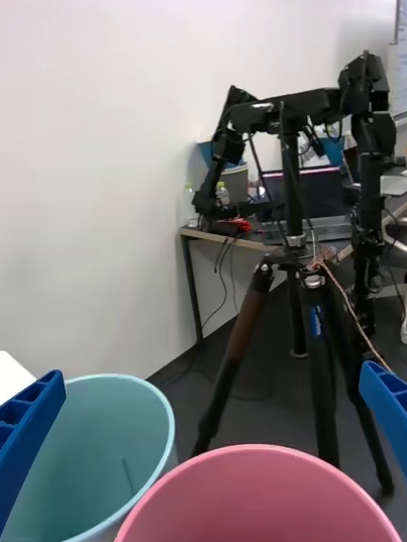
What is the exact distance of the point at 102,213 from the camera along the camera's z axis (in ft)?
5.182

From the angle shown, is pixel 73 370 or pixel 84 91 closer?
pixel 84 91

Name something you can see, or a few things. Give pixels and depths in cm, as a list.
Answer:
- pink bin (261, 514): 29.1 cm
- light blue bin (83, 484): 40.5 cm
- tripod (296, 272): 72.7 cm

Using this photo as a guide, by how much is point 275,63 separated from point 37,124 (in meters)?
1.379

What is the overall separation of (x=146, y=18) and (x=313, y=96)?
123.4cm

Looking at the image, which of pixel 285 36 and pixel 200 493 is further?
pixel 285 36

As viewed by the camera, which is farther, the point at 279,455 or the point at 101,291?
the point at 101,291

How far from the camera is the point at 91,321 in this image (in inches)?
64.88

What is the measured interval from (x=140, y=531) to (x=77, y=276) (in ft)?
4.583

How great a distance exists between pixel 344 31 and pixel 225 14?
3.832ft

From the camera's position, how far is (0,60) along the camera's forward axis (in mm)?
1213

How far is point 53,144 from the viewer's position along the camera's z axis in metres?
1.387

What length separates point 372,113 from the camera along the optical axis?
22.90 inches

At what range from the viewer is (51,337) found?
1534 mm

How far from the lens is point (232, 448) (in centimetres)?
28.1

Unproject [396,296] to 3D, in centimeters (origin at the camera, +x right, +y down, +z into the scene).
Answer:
(116.6, 15.2, 237.1)

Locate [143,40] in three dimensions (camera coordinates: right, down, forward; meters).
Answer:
(-0.235, -0.909, 1.543)

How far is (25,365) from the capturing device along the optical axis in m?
1.483
